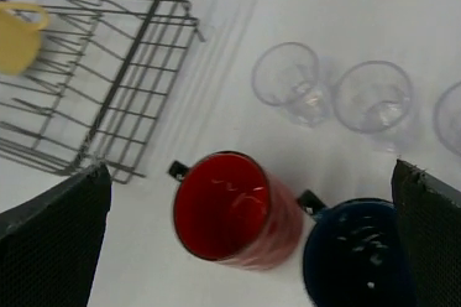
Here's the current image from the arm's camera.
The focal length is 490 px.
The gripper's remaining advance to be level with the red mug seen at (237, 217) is 13.5 centimetres.
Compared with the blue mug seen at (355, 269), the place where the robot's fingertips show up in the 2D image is higher.
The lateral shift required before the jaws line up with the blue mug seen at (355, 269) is 7.8 centimetres right.
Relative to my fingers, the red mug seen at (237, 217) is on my left.
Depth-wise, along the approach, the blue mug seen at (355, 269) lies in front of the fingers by 6.2 centimetres.
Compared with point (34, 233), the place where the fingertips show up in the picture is higher.
